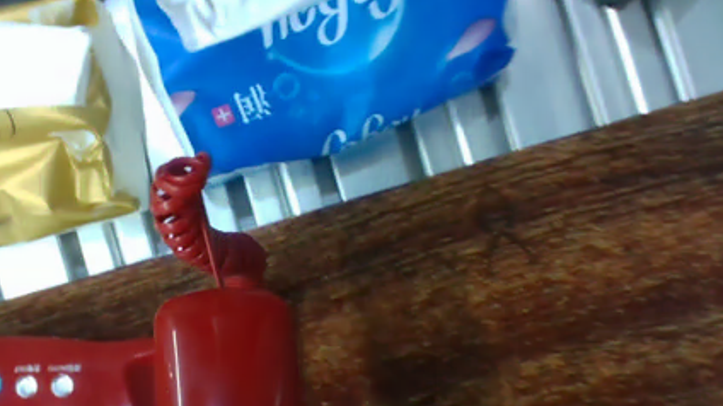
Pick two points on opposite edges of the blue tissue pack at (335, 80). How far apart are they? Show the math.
Physical span ≈ 12.9 cm
Edges: (162, 80), (486, 80)
Span in the image = 486 - 162 = 324 px
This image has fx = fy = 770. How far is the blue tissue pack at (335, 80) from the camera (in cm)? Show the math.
Depth = focal length * physical span / span in the image = 770 * 12.9 / 324 = 30.7 cm
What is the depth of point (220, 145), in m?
0.307
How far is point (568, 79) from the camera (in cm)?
34.2
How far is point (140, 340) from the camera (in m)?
0.325
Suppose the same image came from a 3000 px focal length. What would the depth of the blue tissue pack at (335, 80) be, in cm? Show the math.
Depth = focal length * physical span / span in the image = 3000 * 12.9 / 324 = 119.4 cm
